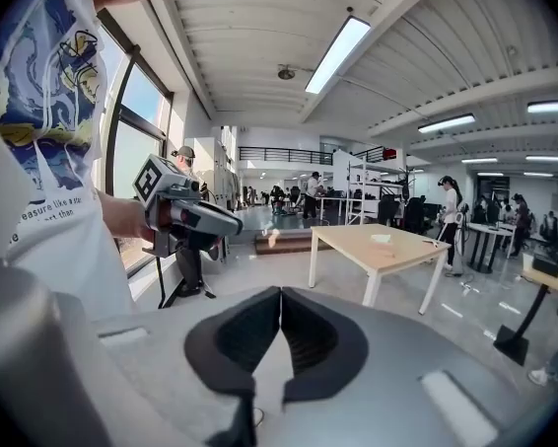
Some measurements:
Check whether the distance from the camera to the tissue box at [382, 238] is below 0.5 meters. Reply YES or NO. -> NO
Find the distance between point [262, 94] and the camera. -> approx. 2042 millimeters
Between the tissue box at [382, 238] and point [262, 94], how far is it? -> approx. 2792 millimeters
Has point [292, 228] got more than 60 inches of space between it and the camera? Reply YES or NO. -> YES
